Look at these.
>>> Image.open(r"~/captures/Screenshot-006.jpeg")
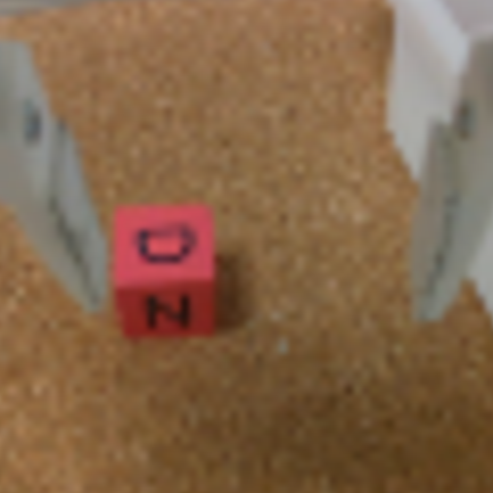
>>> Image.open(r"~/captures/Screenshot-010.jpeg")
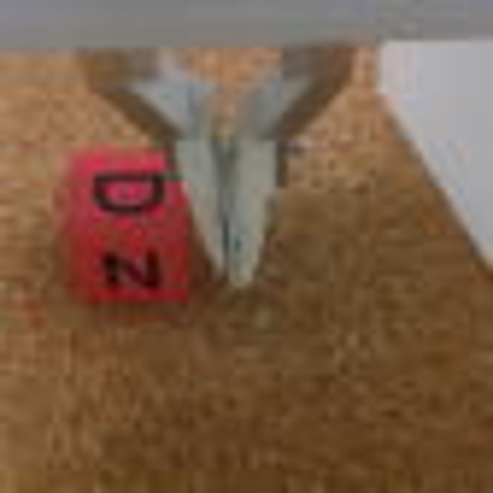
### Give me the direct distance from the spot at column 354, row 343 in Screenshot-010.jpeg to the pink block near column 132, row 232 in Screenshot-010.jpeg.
3 in

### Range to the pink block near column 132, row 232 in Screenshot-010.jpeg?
7 in

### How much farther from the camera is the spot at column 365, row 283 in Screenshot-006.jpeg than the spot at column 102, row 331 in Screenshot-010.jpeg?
6 in

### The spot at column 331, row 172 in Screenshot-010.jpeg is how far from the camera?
9 in

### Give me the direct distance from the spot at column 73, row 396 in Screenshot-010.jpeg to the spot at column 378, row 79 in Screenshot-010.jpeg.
7 in

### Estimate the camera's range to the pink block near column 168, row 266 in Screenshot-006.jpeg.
12 in

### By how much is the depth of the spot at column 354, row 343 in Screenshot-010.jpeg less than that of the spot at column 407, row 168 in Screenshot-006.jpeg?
7 in

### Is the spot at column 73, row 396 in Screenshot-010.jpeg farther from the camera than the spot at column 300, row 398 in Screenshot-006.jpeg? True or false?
false

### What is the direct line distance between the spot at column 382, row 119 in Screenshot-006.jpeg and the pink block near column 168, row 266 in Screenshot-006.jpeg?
6 in

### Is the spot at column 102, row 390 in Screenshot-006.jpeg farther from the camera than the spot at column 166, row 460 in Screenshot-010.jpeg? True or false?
true

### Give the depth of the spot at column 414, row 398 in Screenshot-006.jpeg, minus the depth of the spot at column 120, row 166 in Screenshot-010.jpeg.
5 in

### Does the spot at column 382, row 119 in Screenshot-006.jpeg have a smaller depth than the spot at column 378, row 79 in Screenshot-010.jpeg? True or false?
false

